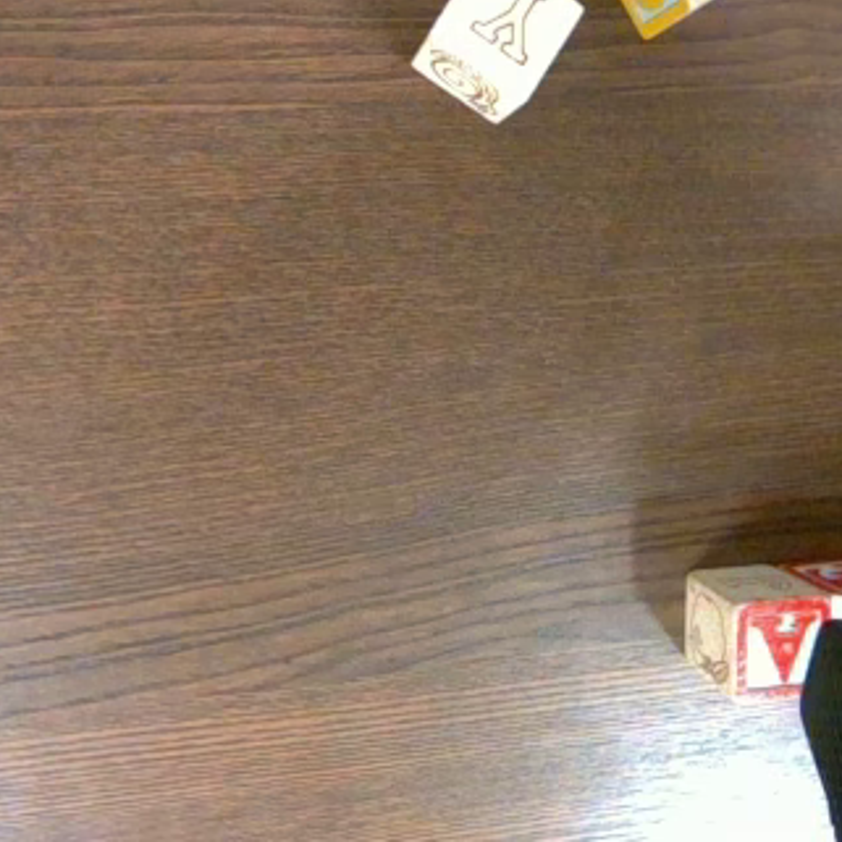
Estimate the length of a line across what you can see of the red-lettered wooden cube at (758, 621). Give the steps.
Real size ~ 3.7 cm
Edge pixels: (758, 567), (758, 693)
Size in pixels = 693 - 567 = 126 px
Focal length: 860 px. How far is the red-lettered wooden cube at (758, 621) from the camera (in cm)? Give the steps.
Distance = focal length * real size / size in pixels = 860 * 3.7 / 126 = 25.3 cm
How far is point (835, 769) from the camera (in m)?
0.089
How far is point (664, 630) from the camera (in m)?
0.270
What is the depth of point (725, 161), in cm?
26.1
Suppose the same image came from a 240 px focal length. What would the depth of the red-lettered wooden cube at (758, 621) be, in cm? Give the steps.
Distance = focal length * real size / size in pixels = 240 * 3.7 / 126 = 7.0 cm
